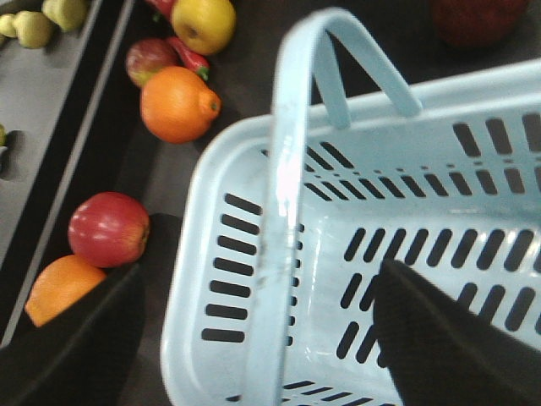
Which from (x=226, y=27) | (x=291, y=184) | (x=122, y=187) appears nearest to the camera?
(x=291, y=184)

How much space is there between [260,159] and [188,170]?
0.828 ft

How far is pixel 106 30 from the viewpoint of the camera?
69.6 cm

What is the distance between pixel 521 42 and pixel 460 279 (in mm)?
196

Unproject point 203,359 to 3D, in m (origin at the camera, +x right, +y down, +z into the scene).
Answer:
(-0.036, 0.111, 0.268)

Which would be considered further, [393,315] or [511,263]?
[511,263]

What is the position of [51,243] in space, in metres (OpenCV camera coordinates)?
(-0.276, 0.078, 0.562)

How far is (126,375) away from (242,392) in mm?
36

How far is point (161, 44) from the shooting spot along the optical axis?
1.845 feet

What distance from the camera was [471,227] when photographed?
0.314 meters

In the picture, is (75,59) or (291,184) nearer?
(291,184)

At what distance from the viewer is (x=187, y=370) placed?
0.851 feet

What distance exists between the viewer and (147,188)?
57.9 cm

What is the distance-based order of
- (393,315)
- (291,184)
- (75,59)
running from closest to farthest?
(393,315) < (291,184) < (75,59)

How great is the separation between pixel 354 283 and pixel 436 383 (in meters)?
0.281

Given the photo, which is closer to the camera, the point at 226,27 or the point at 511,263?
the point at 511,263

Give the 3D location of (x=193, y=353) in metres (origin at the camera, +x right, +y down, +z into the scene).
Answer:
(-0.042, 0.107, 0.266)

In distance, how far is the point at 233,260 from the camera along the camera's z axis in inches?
11.99

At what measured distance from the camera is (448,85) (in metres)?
0.210

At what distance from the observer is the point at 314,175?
325 millimetres

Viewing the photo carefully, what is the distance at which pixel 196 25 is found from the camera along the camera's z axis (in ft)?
1.677

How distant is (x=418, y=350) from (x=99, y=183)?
58.2cm

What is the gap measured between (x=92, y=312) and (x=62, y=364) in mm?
15
